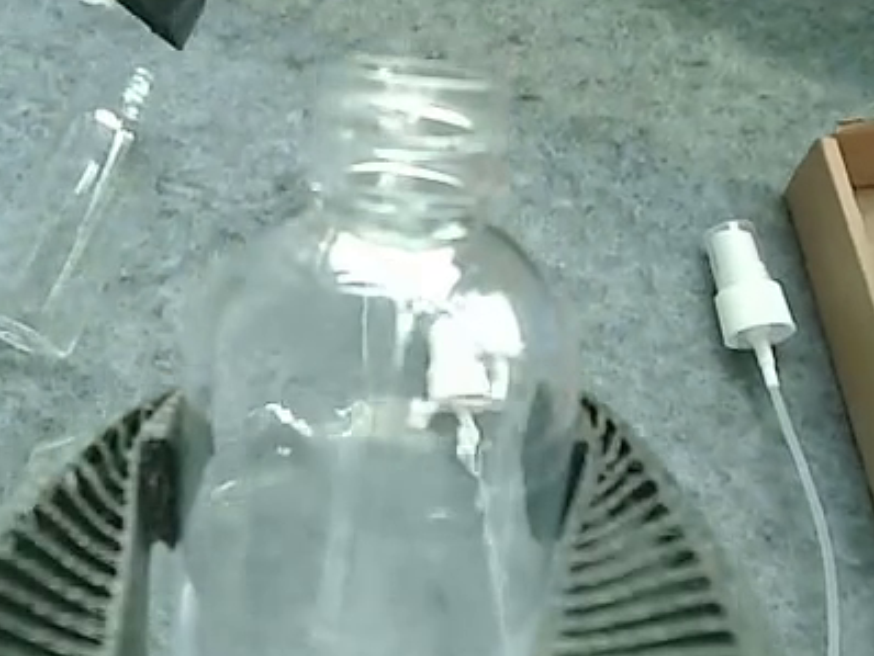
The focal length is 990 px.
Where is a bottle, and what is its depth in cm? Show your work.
Position in the image: (31, 290)
Edges: (5, 341), (137, 68)
Size in the image = √((137 − 5)² + (341 − 68)²) = 303 px
True size ≈ 12.2 cm
Distance = focal length × true size / size in the image = 990 × 12.2 / 303 = 39.9 cm
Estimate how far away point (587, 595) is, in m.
0.110
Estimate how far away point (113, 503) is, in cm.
12.0
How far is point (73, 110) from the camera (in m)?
0.401
